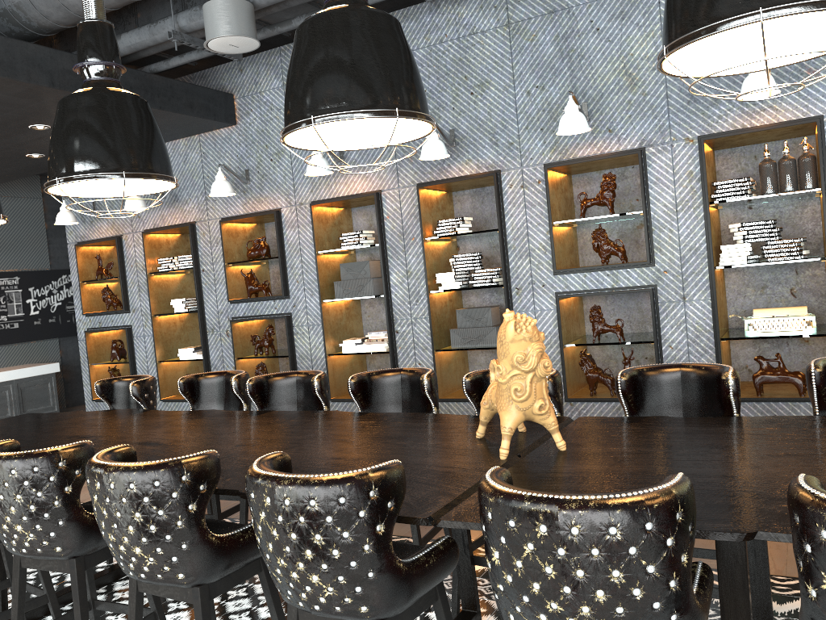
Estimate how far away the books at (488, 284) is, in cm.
591.3
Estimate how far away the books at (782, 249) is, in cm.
486.6
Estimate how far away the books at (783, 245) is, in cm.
487.4
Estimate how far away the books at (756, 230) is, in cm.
492.7
